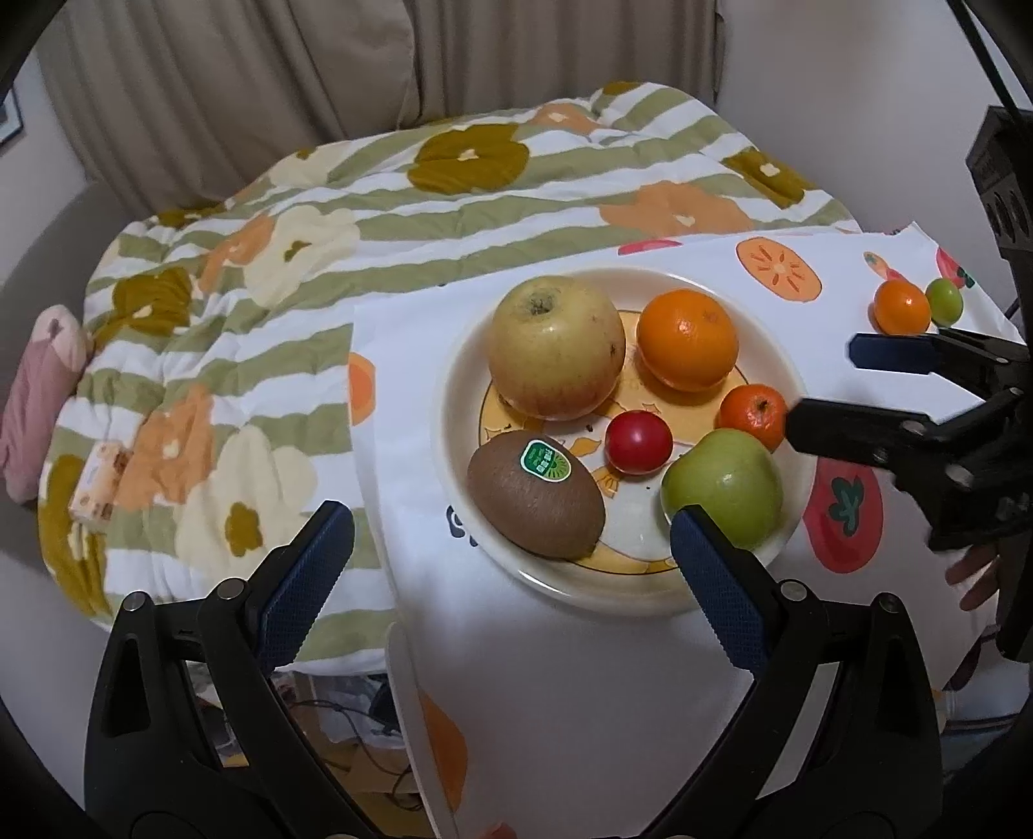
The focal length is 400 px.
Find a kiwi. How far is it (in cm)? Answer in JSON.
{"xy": [536, 494], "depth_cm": 15.0}
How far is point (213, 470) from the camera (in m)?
0.422
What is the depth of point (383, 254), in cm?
60.6
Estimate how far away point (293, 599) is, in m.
0.070
